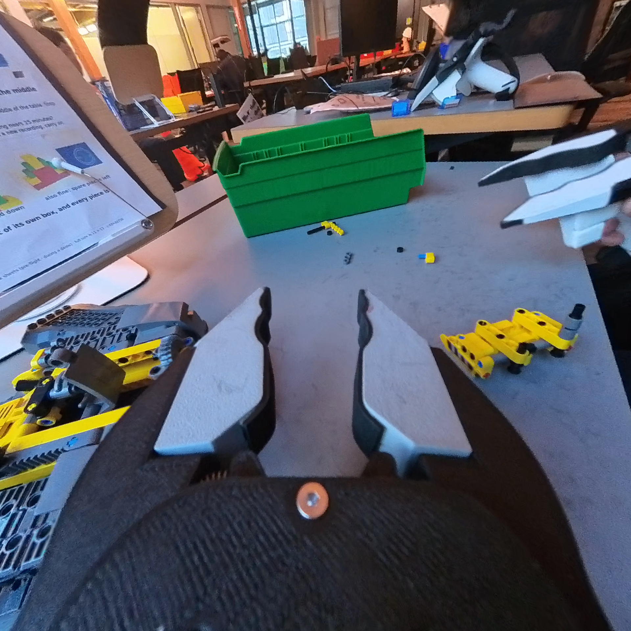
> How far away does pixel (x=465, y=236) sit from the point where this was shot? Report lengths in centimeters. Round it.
33
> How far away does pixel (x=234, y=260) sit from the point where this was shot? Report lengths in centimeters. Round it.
37
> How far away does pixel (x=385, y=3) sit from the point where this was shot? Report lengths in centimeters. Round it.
107
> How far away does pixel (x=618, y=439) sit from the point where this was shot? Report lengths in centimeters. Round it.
15
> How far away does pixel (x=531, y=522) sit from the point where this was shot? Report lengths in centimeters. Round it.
5
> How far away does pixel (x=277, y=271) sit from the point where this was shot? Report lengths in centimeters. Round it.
33
